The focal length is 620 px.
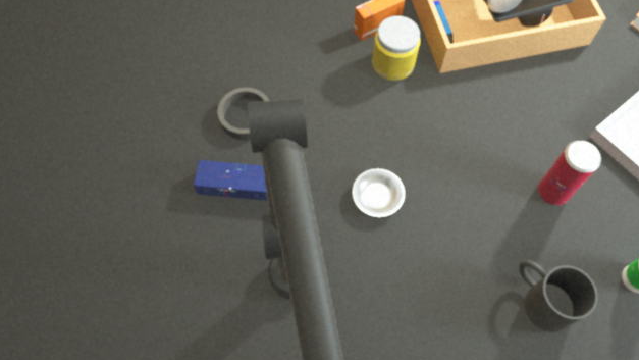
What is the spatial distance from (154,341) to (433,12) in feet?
2.341

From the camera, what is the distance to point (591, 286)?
2.853 feet

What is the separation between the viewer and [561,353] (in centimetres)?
91.4

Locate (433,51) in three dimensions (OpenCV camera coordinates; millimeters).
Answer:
(211, -238, 1131)

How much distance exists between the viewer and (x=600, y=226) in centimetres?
99.8

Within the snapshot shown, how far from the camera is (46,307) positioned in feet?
3.095

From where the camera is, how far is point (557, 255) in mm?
977

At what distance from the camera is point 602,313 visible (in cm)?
93.9

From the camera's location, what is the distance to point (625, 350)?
3.005ft

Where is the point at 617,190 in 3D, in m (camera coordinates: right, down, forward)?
(0.500, 0.017, 1.025)

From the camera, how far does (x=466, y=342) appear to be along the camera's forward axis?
0.921 meters

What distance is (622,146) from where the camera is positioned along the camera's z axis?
105.7 centimetres

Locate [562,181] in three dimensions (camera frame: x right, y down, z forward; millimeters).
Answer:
(372, 1, 939)
